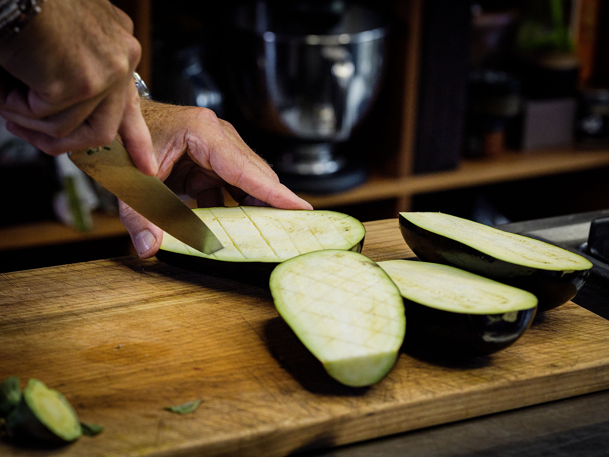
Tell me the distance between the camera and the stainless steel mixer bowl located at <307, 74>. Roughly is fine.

4 ft

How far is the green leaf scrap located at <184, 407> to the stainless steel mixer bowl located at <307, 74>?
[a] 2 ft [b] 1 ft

a

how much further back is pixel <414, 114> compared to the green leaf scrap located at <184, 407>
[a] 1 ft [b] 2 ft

b

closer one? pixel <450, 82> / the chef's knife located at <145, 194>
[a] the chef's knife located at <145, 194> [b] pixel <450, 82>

a

